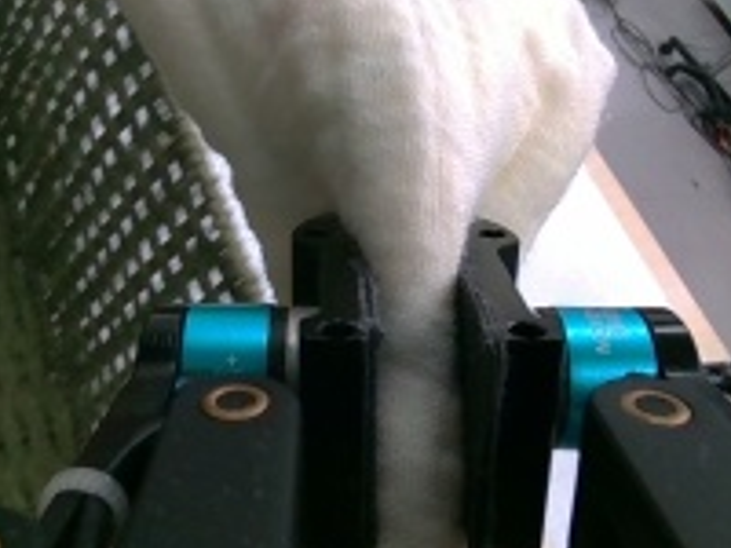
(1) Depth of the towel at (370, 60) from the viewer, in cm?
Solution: ~9.7 centimetres
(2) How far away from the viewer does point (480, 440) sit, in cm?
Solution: ~8.2 centimetres
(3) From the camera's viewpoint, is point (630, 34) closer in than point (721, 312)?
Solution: No
